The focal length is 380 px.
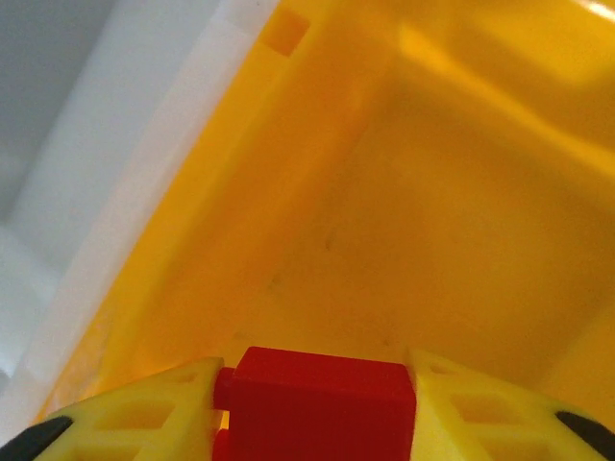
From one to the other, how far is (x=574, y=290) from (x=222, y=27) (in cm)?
16.0

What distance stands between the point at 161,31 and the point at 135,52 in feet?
0.049

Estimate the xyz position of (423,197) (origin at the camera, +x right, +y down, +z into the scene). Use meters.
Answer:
(0.042, -0.012, 0.131)

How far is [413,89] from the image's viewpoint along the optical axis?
0.131 m

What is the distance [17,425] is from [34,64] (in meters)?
0.173

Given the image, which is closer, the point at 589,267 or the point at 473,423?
the point at 473,423

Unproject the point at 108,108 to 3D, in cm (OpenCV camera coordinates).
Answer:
(-8.4, -5.3, 16.2)

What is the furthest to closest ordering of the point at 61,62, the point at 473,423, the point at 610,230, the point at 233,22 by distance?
the point at 61,62 > the point at 233,22 > the point at 610,230 > the point at 473,423

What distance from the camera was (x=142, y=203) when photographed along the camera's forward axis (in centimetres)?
15.9

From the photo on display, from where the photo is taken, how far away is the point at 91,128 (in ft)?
0.536

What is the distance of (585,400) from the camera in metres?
0.121

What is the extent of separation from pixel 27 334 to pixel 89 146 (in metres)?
0.097

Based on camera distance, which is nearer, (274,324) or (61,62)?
(274,324)

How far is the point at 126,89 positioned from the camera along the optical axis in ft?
0.524

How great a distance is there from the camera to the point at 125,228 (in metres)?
0.161

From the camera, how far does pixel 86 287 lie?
0.169 metres

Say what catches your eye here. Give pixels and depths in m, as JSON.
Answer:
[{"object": "small red brick", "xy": [322, 398], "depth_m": 0.074}]

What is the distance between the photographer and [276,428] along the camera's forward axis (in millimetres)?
76
